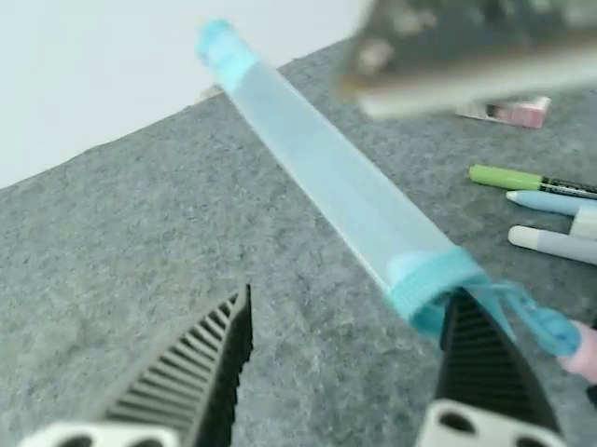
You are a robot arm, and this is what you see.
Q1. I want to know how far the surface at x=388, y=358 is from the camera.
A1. I'd estimate 225 mm.

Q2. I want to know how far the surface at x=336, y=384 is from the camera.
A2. I'd estimate 225 mm.

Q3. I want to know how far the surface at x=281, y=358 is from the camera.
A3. I'd estimate 243 mm.

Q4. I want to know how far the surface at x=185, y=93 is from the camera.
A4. I'd estimate 470 mm.

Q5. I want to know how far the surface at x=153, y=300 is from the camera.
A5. I'd estimate 302 mm.

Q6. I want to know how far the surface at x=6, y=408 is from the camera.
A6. I'd estimate 274 mm.

